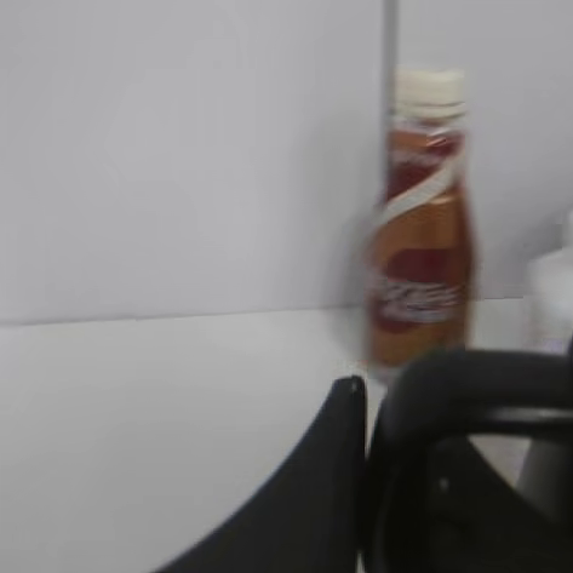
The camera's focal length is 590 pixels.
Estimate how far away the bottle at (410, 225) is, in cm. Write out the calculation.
Physical span: about 4.5 cm
Endpoints: (376, 224), (470, 227)
Span in pixels = sqrt((470 - 376)^2 + (227 - 224)^2) = 94 px
Depth = focal length * physical span / span in pixels = 590 * 4.5 / 94 = 28.2 cm
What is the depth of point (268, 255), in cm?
35.3
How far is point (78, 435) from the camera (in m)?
0.266
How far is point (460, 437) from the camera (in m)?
0.092
